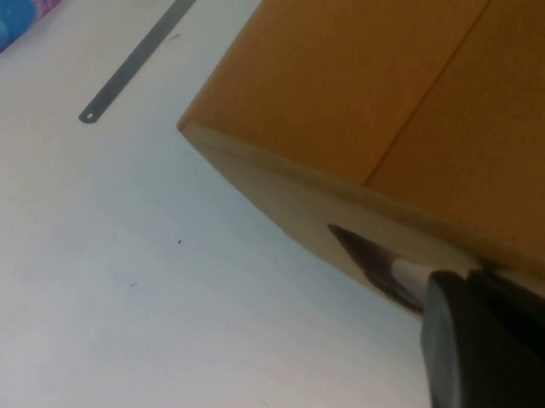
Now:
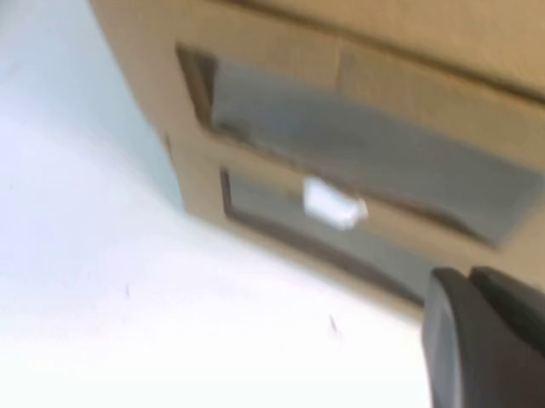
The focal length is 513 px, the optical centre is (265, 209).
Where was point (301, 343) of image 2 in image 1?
out of view
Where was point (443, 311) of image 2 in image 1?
on the gripper
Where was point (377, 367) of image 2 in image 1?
out of view
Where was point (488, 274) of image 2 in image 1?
on the gripper
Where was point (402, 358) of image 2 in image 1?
out of view
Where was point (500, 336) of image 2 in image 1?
on the gripper
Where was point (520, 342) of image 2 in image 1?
on the gripper
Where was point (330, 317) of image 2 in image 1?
out of view
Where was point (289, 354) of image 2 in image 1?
out of view
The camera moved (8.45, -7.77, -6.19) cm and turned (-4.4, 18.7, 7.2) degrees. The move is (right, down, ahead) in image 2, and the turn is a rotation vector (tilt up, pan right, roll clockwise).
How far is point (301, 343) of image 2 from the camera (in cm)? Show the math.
Match in image 1: out of view, so can't triangulate
Depth by eye ≈ 38.0 cm
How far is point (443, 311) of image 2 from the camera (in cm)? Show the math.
Match in image 1: it moves with the camera, so can't triangulate
Depth by eye ≈ 10.2 cm
